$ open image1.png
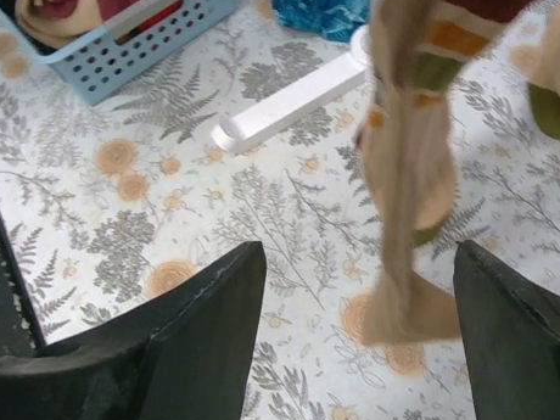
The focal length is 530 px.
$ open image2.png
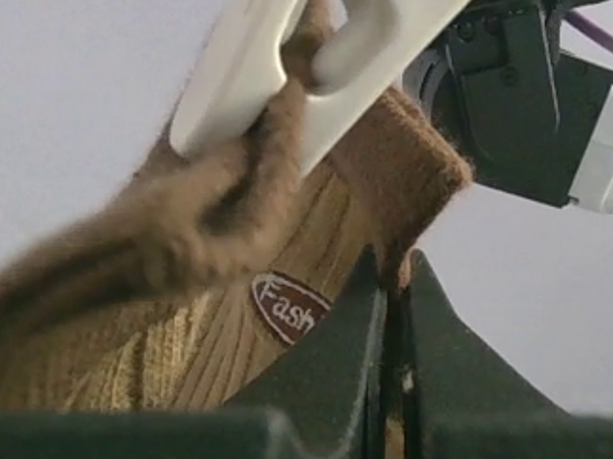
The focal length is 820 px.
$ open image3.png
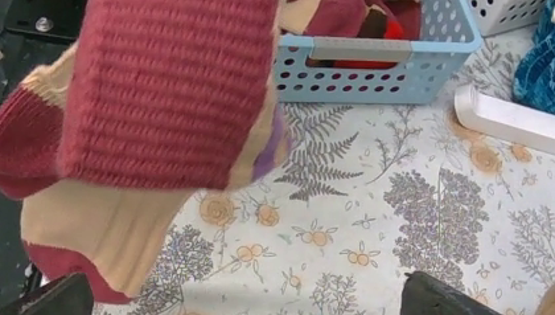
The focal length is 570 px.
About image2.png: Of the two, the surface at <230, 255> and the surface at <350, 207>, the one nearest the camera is the surface at <230, 255>.
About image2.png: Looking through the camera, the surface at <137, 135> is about 0.640 m away.
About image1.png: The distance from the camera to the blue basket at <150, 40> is 0.548 m.
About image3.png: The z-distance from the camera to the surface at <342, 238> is 0.448 m.
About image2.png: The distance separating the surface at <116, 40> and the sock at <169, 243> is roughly 0.523 m.
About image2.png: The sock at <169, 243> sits 0.125 m from the camera.
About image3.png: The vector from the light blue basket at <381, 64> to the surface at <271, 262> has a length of 0.190 m.
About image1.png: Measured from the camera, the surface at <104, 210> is 0.515 m away.
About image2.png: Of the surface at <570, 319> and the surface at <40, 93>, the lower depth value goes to the surface at <40, 93>.
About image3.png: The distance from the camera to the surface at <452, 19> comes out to 0.521 m.
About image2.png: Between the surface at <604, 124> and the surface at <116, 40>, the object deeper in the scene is the surface at <116, 40>.
